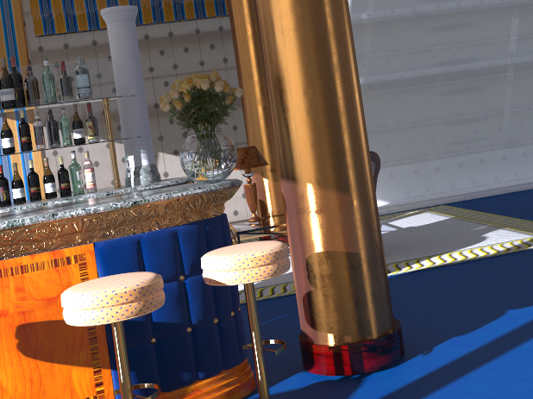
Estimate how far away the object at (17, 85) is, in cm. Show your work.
Opposite edges: (12, 56), (21, 107)
Actual size ≈ 30.2 cm
Size in pixels = sqrt((21 - 12)^2 + (107 - 56)^2) = 52 px
Focal length ≈ 770 px
Depth = focal length * actual size / size in pixels = 770 * 30.2 / 52 = 447.2 cm
